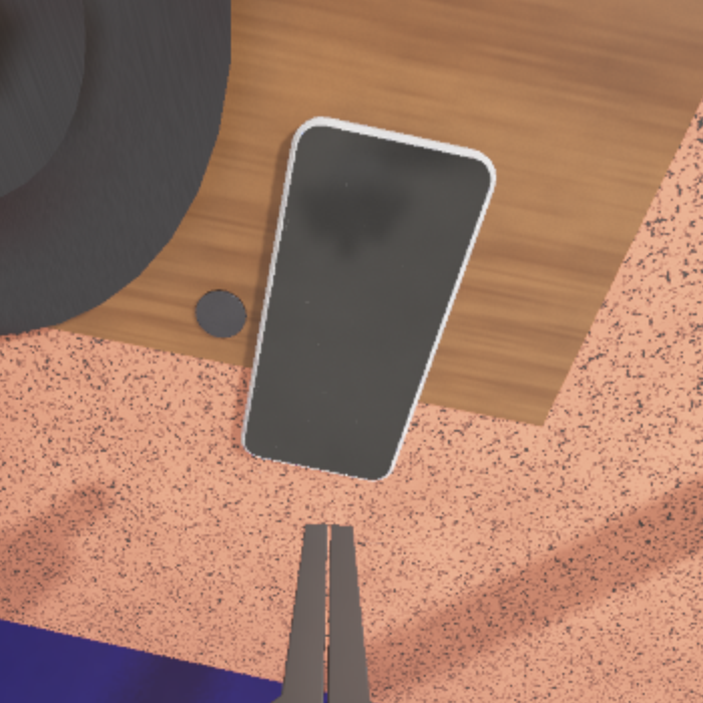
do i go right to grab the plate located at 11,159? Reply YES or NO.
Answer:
NO.
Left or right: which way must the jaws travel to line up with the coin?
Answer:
Left.
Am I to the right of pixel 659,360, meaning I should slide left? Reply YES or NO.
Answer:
NO.
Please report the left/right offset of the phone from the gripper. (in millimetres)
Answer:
10 mm right.
